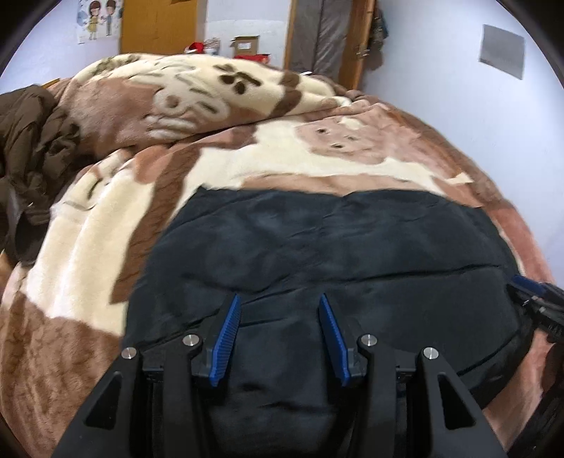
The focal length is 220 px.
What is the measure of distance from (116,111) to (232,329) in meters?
0.51

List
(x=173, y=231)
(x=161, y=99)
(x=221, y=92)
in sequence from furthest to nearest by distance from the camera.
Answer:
(x=221, y=92) > (x=161, y=99) > (x=173, y=231)

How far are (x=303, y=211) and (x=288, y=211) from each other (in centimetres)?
1.3

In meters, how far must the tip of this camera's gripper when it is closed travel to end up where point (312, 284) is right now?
0.02

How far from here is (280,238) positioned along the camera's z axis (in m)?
0.16

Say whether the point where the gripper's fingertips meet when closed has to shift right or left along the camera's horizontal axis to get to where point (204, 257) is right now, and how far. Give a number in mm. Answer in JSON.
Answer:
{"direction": "left", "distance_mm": 54}

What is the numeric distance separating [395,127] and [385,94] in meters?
1.68

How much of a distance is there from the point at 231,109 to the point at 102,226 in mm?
400

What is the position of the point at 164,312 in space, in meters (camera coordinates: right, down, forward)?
(-0.075, 0.046, 0.123)

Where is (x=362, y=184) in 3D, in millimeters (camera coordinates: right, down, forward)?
(154, -107, 370)

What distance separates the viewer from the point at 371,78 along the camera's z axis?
6.063ft

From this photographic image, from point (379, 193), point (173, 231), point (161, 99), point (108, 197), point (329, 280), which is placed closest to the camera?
point (329, 280)

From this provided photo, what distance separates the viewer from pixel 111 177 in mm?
326

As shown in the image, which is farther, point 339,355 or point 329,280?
point 329,280

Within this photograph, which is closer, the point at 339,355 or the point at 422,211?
the point at 339,355

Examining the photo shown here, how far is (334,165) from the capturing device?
0.42m

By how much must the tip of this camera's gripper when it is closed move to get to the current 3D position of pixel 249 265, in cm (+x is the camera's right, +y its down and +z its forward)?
(-2.0, -1.9, 1.6)

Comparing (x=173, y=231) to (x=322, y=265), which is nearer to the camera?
(x=322, y=265)

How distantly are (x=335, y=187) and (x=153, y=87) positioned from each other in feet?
1.47

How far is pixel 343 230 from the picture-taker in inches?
6.41

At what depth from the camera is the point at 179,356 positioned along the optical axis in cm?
6.2

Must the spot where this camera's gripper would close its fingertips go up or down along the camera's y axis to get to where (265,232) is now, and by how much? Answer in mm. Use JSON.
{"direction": "up", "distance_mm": 42}

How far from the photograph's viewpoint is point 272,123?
54.2 centimetres

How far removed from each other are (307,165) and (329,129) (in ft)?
0.79

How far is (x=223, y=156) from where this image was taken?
0.39m

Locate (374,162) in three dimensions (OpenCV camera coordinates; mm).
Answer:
(219, -183, 441)

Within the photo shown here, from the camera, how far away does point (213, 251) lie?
6.04 inches
